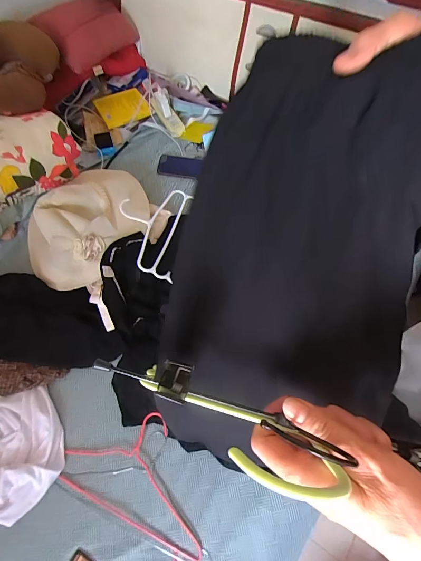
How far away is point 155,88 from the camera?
1.12m

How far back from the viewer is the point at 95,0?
101.1 centimetres

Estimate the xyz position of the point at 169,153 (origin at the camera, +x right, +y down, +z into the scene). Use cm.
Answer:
(-14.5, -44.9, 107.7)

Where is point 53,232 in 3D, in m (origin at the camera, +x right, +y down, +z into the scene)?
(-0.430, -0.131, 0.831)

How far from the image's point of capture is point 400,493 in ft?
0.56

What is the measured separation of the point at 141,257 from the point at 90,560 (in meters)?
0.68

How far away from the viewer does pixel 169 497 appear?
0.68 m

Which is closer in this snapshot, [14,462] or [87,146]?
[14,462]

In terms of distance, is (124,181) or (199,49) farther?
(199,49)

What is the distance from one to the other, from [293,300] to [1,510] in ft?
2.66

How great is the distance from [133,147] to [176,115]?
0.702 feet

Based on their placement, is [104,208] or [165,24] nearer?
[104,208]

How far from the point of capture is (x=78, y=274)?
2.762 feet

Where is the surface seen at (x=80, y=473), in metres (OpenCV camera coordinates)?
(-0.300, 0.445, 0.702)

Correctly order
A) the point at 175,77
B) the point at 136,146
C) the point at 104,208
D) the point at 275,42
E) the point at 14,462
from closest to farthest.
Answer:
1. the point at 275,42
2. the point at 14,462
3. the point at 104,208
4. the point at 136,146
5. the point at 175,77

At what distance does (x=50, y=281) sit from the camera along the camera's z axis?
86.5 centimetres

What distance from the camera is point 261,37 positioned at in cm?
99.1

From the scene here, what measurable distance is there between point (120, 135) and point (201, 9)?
19.56 inches

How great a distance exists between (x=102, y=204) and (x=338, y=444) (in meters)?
0.87

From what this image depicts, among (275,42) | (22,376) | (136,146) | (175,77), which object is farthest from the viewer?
(175,77)

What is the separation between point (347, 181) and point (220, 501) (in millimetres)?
707

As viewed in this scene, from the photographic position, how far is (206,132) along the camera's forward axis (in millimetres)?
1092

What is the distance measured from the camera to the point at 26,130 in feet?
2.79
